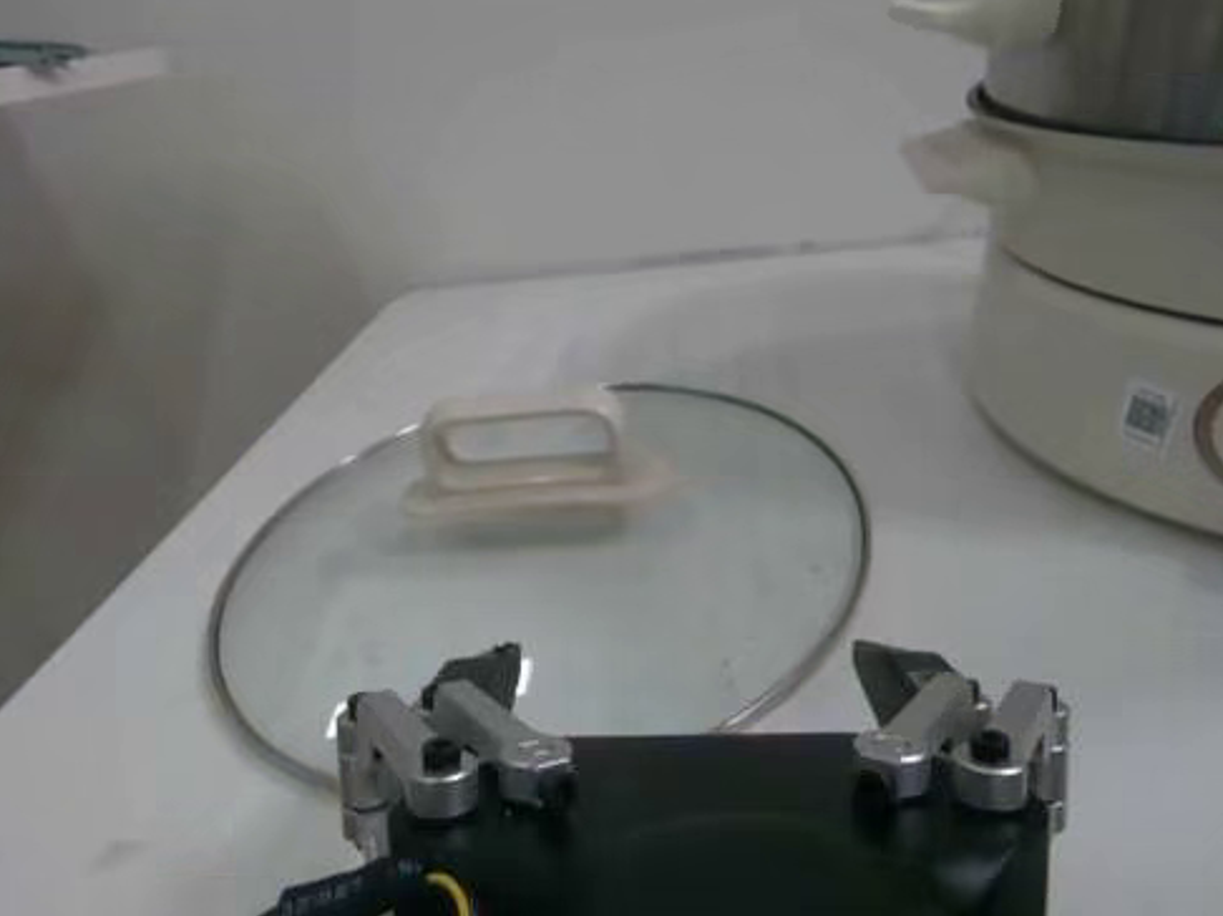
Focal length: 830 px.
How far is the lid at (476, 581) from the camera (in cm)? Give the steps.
Real size: about 28.0 cm
Opposite edges: (211, 619), (867, 526)
Size in pixels = sqrt((867 - 211)^2 + (619 - 526)^2) = 663 px
Distance from the camera = focal length * real size / size in pixels = 830 * 28.0 / 663 = 35.1 cm
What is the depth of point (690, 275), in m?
0.668
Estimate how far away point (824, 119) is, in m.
0.628
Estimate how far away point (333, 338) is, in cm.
75.4
